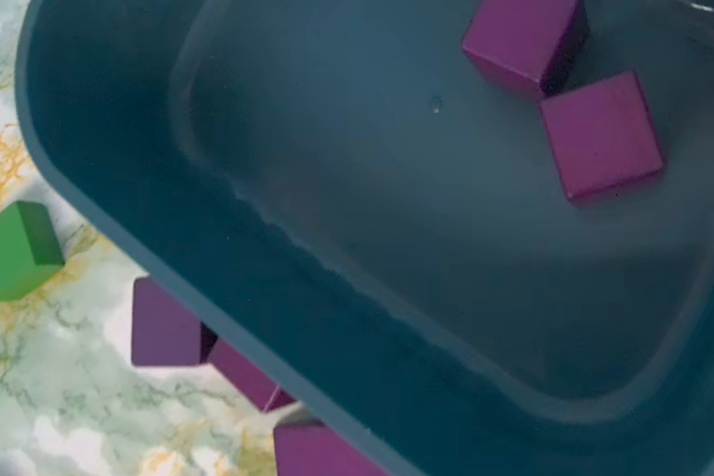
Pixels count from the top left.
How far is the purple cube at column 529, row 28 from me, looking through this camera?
19.6 centimetres.
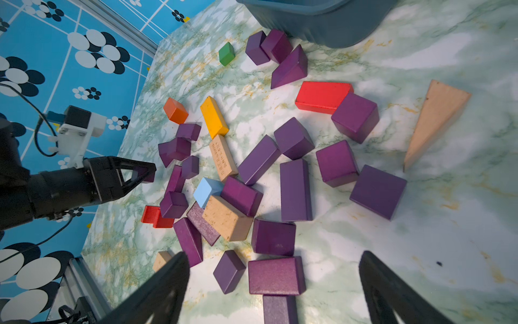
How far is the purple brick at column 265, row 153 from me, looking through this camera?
22.4 centimetres.
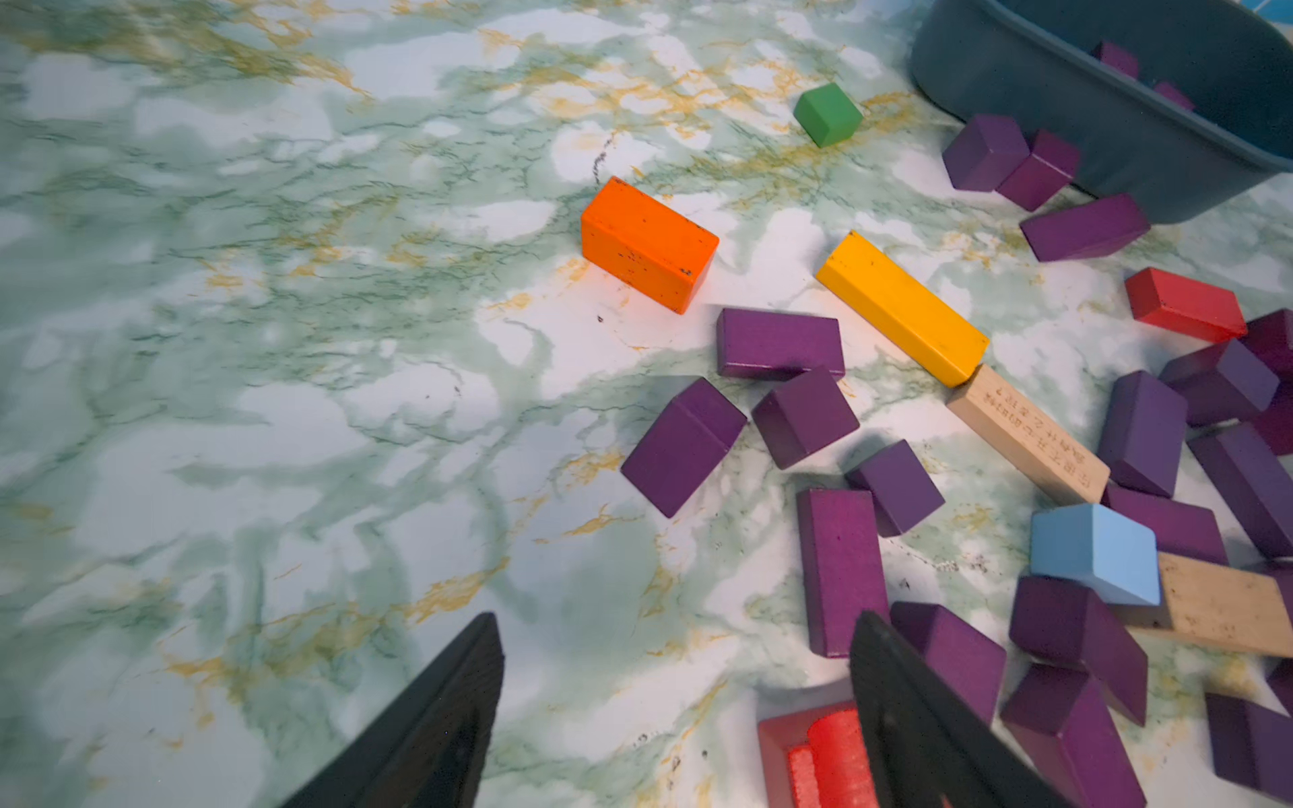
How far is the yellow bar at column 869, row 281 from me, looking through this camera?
23.9 centimetres.
